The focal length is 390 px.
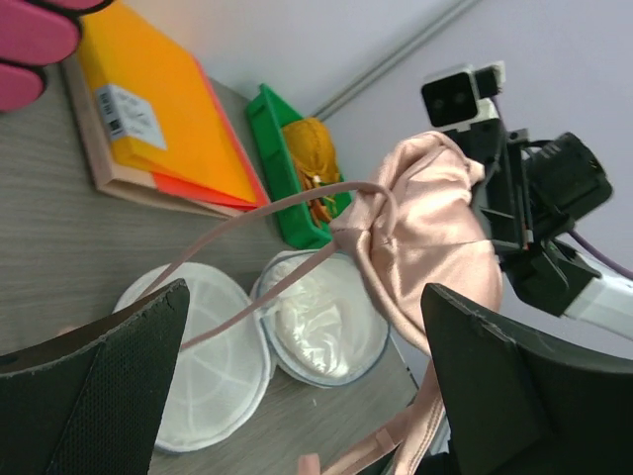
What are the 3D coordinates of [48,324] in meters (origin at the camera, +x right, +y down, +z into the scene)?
(-0.197, 0.062, 0.282)

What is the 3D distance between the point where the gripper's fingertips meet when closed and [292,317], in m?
0.32

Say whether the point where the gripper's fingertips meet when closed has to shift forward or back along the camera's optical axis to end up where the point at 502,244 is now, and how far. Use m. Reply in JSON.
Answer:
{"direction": "forward", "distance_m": 0.118}

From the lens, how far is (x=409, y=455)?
0.22 meters

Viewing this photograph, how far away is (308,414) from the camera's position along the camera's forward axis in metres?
0.47

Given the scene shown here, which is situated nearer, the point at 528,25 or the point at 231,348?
the point at 231,348

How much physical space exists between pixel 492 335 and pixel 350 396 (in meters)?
0.52

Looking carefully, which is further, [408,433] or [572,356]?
[408,433]

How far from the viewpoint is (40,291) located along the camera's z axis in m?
0.29

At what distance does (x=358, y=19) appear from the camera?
2.575ft

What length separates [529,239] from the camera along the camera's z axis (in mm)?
303

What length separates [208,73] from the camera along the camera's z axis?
0.74m

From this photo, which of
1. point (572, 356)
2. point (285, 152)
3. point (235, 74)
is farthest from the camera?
point (235, 74)

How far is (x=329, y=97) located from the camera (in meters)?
0.97

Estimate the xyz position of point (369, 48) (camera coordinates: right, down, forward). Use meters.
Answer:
(0.118, -0.432, 0.876)

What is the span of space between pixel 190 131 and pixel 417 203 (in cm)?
42.3

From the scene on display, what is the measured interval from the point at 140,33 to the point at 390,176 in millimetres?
529

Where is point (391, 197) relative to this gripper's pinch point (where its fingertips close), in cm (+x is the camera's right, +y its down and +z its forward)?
(3.6, -3.7, 2.3)

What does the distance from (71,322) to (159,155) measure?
0.19m

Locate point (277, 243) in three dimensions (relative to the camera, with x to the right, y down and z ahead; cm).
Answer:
(-6.4, 0.7, 62.4)

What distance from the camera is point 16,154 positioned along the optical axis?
331 mm

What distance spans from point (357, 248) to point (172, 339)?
0.08 metres

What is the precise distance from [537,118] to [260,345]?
2.409ft

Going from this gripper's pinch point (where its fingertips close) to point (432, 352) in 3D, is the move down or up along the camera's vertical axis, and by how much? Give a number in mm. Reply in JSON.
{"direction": "down", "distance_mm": 21}

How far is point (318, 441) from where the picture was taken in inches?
18.00

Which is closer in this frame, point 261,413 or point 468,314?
point 468,314

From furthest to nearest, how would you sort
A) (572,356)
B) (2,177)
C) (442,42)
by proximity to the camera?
(442,42) > (2,177) > (572,356)
